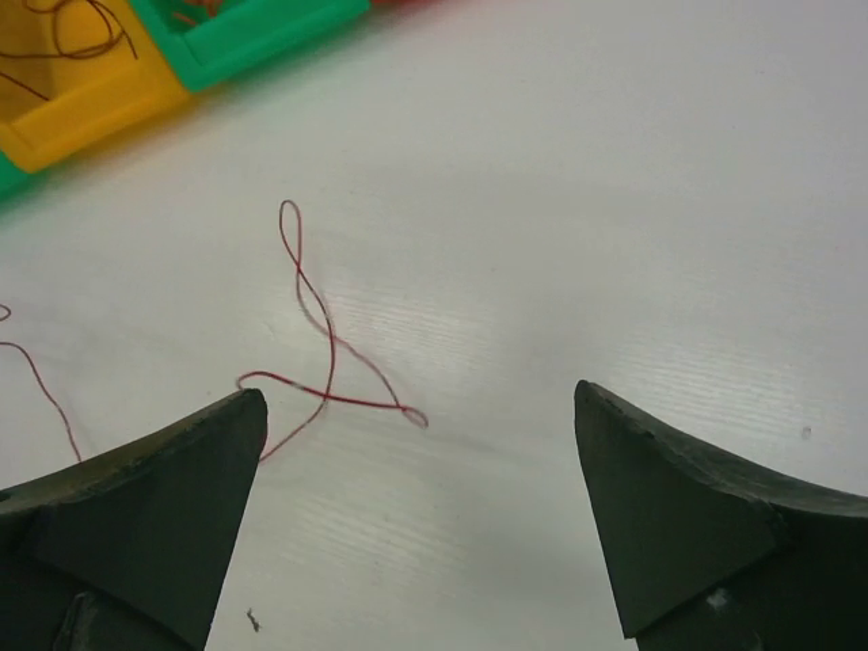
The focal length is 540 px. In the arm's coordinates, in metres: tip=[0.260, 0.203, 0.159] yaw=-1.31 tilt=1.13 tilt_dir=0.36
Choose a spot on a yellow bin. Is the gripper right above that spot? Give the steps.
Yellow bin: pixel (61, 102)
Spot straight below the gripper: (485, 428)
Offset right in the image ≈ -0.235 m
Offset up in the image ≈ 0.191 m
Image right, in the arm's axes = (cos(yaw), sin(yaw)) = (cos(-1.31), sin(-1.31)) = (0.258, -0.966)
Image up, in the arm's axes = (-sin(yaw), cos(yaw)) = (0.966, 0.258)
Move = offset right × image right + offset up × image up = -0.235 × (0.258, -0.966) + 0.191 × (0.966, 0.258) = (0.124, 0.276) m
New position = tip + move = (0.260, 0.203) + (0.124, 0.276) = (0.384, 0.479) m
Distance to move = √(0.124² + 0.276²) = 0.303 m
Lined up (within 0.02 m)? 0.303 ≥ 0.02, so no
